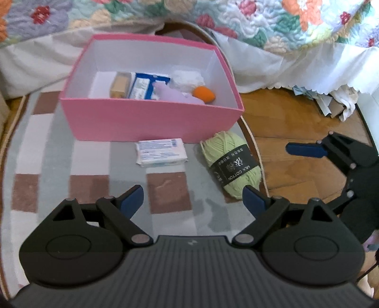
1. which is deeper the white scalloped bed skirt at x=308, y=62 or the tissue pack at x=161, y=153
The white scalloped bed skirt.
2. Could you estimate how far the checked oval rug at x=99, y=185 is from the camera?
About 25.0 centimetres.
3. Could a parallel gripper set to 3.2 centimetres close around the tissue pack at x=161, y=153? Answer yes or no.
No.
